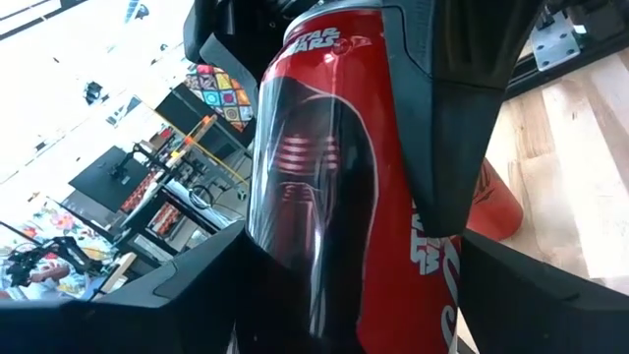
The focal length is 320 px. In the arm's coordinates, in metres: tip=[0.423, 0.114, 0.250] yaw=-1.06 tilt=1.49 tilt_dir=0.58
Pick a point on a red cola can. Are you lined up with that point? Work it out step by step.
Red cola can: at (359, 280)
Going straight down, the gripper lands at: (346, 235)
Error right in the picture ≈ 0.007 m
Error up in the picture ≈ -0.034 m
Picture right, in the arm's axes = (cos(yaw), sin(yaw)) = (cos(-1.06), sin(-1.06)) = (0.489, -0.872)
Picture up, in the arm's axes = (-sin(yaw), cos(yaw)) = (0.872, 0.489)
Move = error right · picture right + error up · picture up = 0.007 · (0.489, -0.872) + (-0.034) · (0.872, 0.489) = (-0.026, -0.023) m
Goal = tip + move = (0.423, 0.114) + (-0.026, -0.023) = (0.397, 0.091) m
Distance to move = √((-0.026)² + (-0.023)²) = 0.035 m
Lined up (within 0.02 m)? 0.035 ≥ 0.02, so no
